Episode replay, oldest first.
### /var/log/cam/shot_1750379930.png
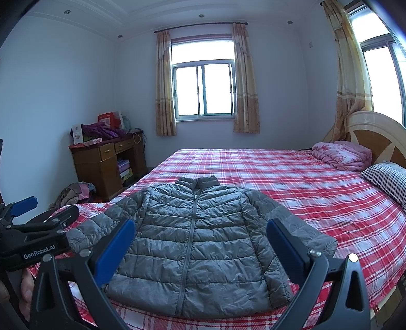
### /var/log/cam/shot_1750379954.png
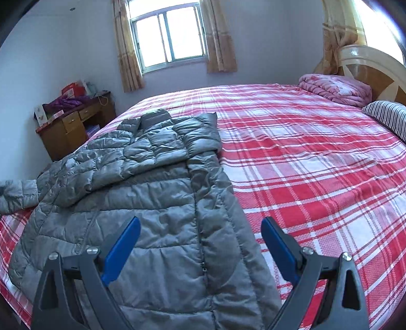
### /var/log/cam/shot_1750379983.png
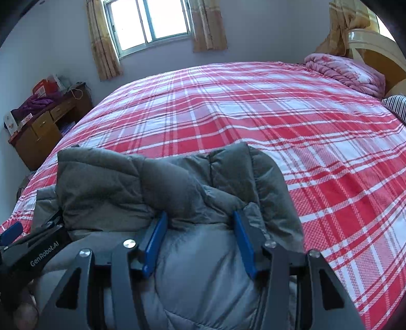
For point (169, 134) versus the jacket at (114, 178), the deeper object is point (169, 134).
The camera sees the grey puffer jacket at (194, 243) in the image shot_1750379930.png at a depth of 0.41 m.
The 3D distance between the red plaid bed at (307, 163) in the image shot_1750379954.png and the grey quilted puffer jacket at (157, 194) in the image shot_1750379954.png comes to 0.28 m.
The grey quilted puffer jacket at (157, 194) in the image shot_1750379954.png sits 0.23 m from the camera.
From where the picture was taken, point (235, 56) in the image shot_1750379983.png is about 1.61 m away.
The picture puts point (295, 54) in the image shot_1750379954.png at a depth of 1.60 m.
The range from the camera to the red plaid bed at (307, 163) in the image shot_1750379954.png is 0.26 m.
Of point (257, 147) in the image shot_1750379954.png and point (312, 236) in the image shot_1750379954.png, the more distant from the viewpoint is point (257, 147) in the image shot_1750379954.png.
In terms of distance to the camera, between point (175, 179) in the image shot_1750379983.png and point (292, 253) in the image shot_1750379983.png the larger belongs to point (175, 179) in the image shot_1750379983.png.
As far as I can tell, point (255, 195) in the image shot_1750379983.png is 0.12 m from the camera.
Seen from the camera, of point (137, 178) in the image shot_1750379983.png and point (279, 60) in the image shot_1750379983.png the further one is point (279, 60) in the image shot_1750379983.png.
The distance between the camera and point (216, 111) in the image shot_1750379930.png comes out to 2.49 m.
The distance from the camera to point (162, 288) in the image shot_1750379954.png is 0.12 m.
